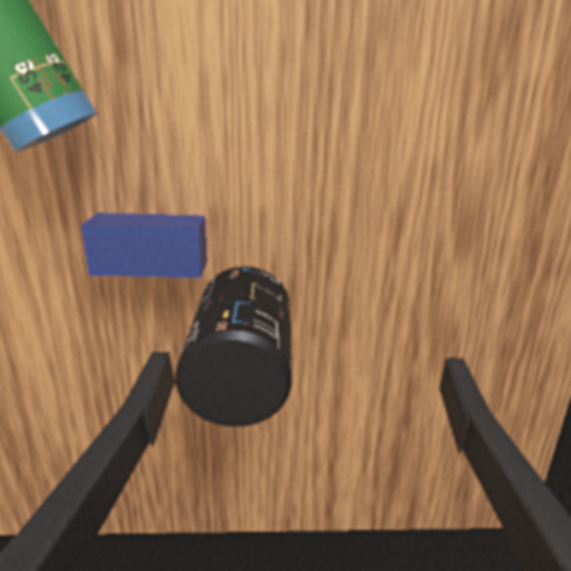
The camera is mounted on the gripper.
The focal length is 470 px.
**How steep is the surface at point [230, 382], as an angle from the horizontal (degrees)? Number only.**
0

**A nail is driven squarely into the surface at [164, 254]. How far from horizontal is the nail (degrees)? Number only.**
90

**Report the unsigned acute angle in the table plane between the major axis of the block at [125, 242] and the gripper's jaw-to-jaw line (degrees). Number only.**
2

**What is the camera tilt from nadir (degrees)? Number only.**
25

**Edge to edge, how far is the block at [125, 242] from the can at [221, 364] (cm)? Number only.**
1.2

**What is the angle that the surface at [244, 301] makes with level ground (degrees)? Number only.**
90

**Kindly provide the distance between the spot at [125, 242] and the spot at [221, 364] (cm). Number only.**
12.0

